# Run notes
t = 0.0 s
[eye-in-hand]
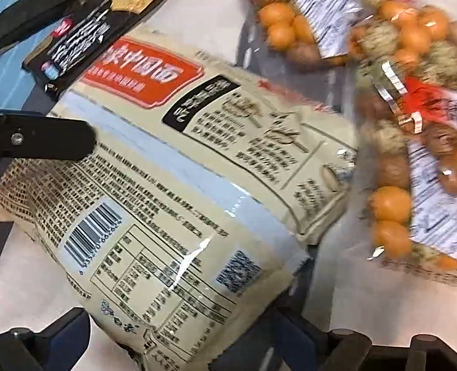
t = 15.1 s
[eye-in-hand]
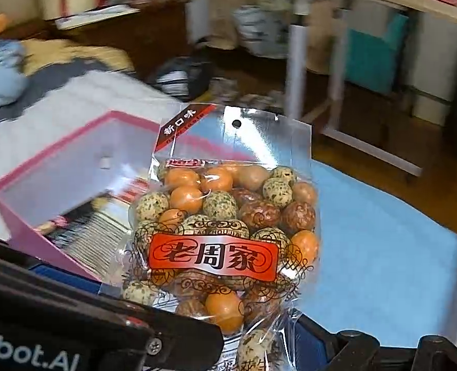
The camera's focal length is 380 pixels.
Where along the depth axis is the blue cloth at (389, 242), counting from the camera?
45.3 cm
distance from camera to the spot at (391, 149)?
138.5 cm
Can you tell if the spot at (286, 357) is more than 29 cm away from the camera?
nope
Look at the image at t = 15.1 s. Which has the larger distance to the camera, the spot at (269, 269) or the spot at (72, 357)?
the spot at (269, 269)
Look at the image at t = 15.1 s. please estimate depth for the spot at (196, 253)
15.1 cm
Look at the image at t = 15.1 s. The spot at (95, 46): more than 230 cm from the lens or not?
nope
